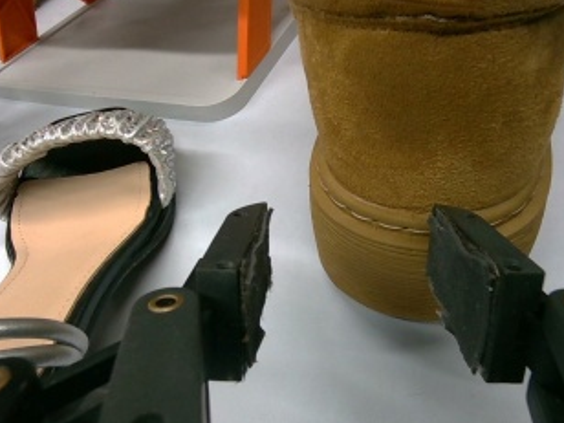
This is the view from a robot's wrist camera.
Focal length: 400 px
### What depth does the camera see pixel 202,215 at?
204 millimeters

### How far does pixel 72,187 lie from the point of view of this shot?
216 millimeters

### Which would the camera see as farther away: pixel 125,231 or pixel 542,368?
pixel 125,231

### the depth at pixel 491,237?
77 millimeters

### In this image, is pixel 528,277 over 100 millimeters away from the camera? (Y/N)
N

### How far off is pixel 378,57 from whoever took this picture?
91 millimeters

